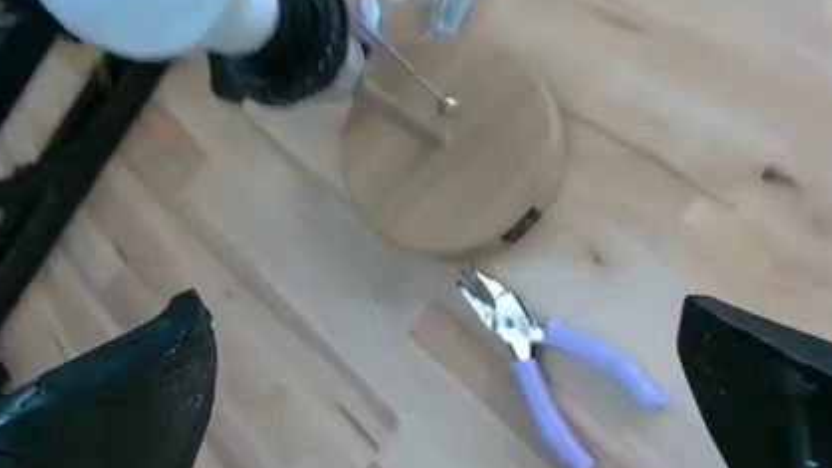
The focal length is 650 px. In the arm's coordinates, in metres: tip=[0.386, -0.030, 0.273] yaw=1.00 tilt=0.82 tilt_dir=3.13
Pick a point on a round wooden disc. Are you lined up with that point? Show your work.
Round wooden disc: pixel (456, 152)
Going straight down, the gripper lands at: (675, 388)
Gap right in the picture ≈ -0.105 m
Gap up in the picture ≈ 0.144 m
Picture right, in the arm's axes = (cos(yaw), sin(yaw)) = (cos(1.00), sin(1.00)) = (0.540, 0.841)
Picture up, in the arm's axes = (-sin(yaw), cos(yaw)) = (-0.841, 0.540)
Move = gap right × picture right + gap up × picture up = -0.105 × (0.540, 0.841) + 0.144 × (-0.841, 0.540) = (-0.178, -0.011) m
Goal = tip + move = (0.386, -0.030) + (-0.178, -0.011) = (0.208, -0.041) m
Length of the move = √((-0.178)² + (-0.011)²) = 0.178 m
Lined up (within 0.02 m)? 0.178 ≥ 0.02, so no
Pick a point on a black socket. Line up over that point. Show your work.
Black socket: pixel (287, 36)
Going straight down, the gripper lands at: (675, 388)
Gap right in the picture ≈ -0.137 m
Gap up in the picture ≈ 0.164 m
Picture right, in the arm's axes = (cos(yaw), sin(yaw)) = (cos(1.00), sin(1.00)) = (0.540, 0.841)
Picture up, in the arm's axes = (-sin(yaw), cos(yaw)) = (-0.841, 0.540)
Move = gap right × picture right + gap up × picture up = -0.137 × (0.540, 0.841) + 0.164 × (-0.841, 0.540) = (-0.212, -0.027) m
Goal = tip + move = (0.386, -0.030) + (-0.212, -0.027) = (0.174, -0.057) m
Length of the move = √((-0.212)² + (-0.027)²) = 0.214 m
Lined up to begin with (within 0.02 m)? 0.214 ≥ 0.02, so no
